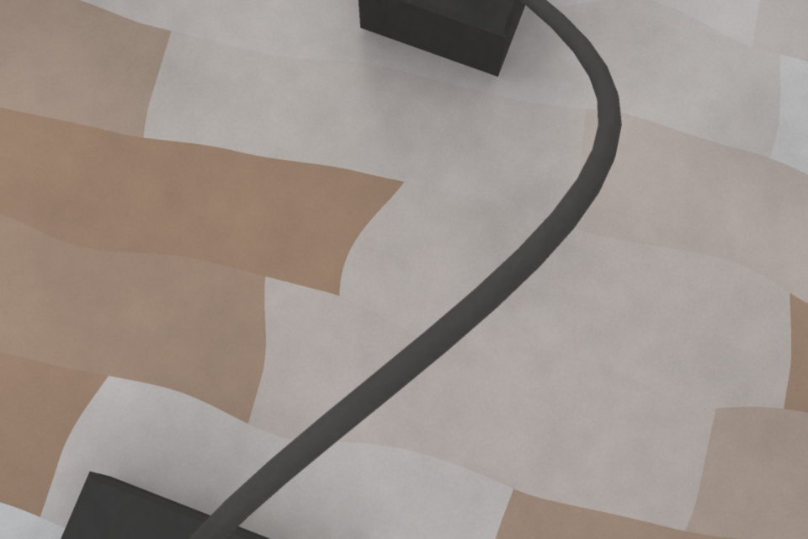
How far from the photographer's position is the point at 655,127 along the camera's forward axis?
1.563 ft

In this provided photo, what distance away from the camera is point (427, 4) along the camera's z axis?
44.3 cm

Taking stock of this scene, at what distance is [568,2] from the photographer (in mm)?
488

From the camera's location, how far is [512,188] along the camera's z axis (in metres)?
0.471

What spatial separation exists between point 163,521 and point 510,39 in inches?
8.57

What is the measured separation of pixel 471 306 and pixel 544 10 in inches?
7.04

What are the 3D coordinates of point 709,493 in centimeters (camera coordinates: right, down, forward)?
(11.1, 8.1, 44.6)

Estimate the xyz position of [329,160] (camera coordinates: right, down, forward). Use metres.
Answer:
(-0.029, -0.042, 0.473)

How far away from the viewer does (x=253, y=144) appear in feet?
1.556

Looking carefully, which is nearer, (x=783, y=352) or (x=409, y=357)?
(x=409, y=357)

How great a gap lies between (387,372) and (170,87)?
28.1cm

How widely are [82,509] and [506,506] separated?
0.148m

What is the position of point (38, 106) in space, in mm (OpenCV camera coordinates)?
(-142, -63, 477)

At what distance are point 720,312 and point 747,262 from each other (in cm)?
2.3

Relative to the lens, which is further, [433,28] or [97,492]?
[433,28]

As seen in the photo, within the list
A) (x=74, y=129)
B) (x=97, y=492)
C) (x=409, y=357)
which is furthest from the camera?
(x=74, y=129)

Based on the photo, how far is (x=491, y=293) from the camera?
23.4cm

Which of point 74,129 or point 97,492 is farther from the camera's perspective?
point 74,129

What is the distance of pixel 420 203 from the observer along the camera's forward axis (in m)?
0.469

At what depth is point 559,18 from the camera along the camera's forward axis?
1.229 feet

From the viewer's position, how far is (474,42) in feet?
1.496

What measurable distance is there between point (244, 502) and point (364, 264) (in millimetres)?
229

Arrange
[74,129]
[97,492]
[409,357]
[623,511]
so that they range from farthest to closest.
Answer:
[74,129]
[623,511]
[97,492]
[409,357]
